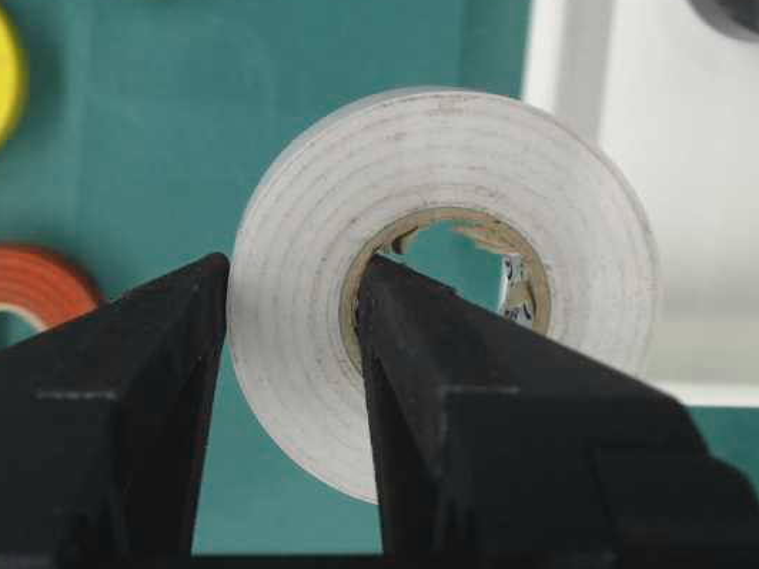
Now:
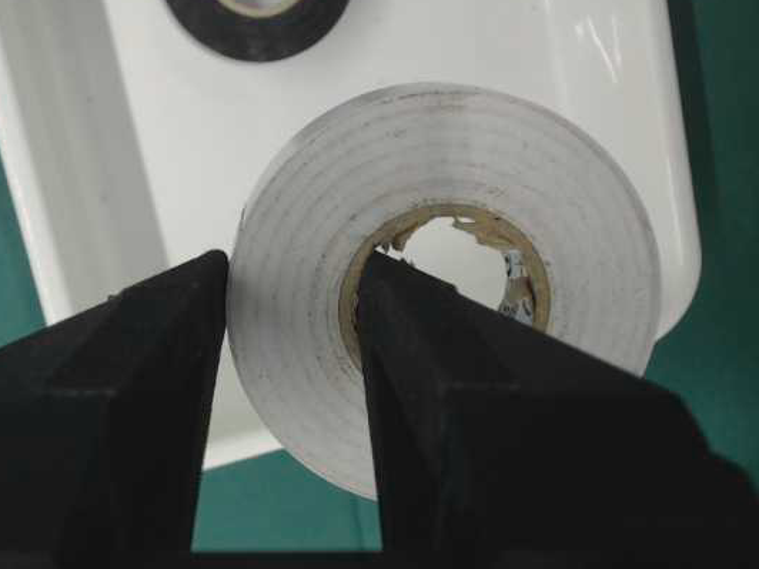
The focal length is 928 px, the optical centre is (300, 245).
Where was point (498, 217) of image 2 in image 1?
moved
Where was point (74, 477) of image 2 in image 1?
on the gripper
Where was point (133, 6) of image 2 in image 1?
out of view
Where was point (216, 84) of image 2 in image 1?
[690, 47]
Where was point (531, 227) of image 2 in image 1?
moved
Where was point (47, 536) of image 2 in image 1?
on the gripper
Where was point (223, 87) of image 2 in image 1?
[696, 52]
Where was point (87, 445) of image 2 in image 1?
on the gripper
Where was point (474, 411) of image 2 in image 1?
on the gripper
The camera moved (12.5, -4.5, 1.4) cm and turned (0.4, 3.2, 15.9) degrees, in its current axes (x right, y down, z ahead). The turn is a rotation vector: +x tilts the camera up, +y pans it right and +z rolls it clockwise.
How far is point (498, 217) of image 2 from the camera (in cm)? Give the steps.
Match in image 1: it moved, so can't triangulate
Estimated depth ~ 15.2 cm
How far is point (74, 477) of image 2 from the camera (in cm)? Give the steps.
Match in image 1: it moves with the camera, so can't triangulate
Estimated depth ~ 8.1 cm
